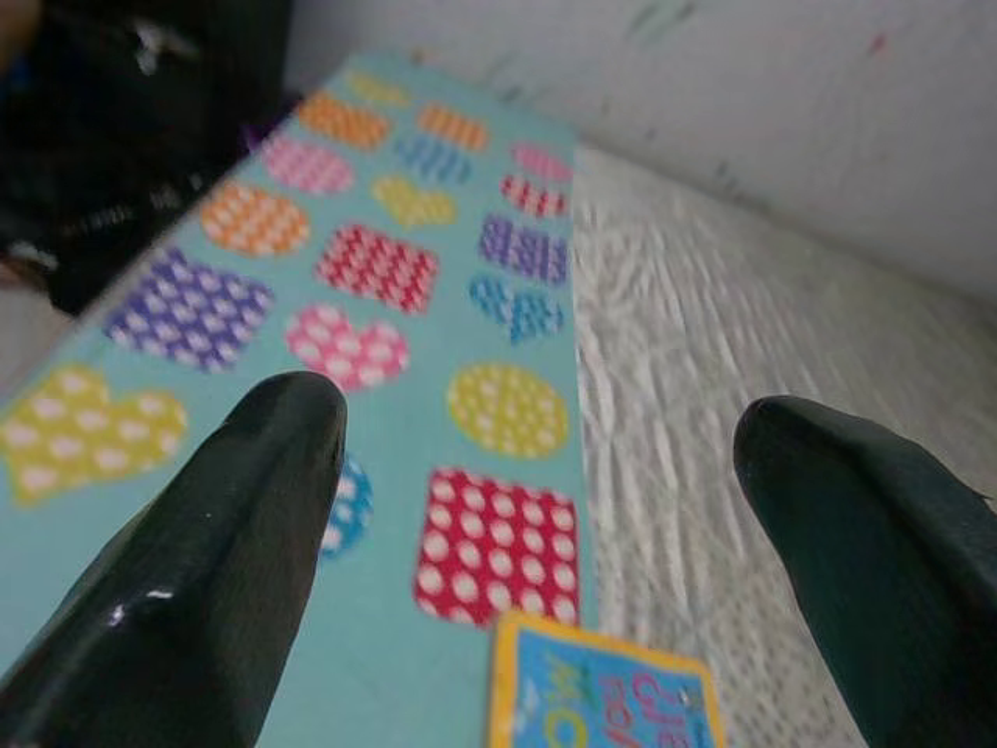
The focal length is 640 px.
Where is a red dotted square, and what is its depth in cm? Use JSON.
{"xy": [500, 541], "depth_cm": 52.9}
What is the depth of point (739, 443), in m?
0.11
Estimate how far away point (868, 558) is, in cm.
7.1
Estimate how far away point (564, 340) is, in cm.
78.5
